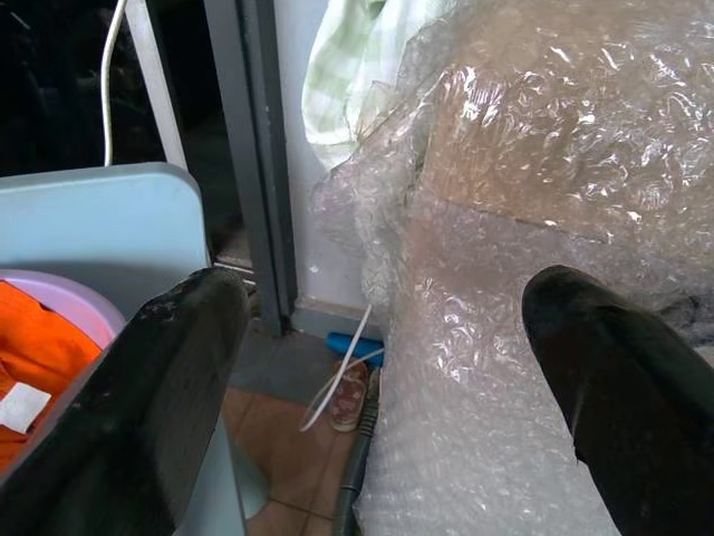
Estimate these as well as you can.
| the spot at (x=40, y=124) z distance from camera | 106 centimeters |
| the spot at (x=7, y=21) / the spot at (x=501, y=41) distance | 118 centimeters |
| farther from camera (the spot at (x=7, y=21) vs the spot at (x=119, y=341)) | the spot at (x=7, y=21) |
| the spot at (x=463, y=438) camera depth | 18 centimeters |
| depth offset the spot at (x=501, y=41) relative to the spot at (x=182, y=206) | -30 centimeters |
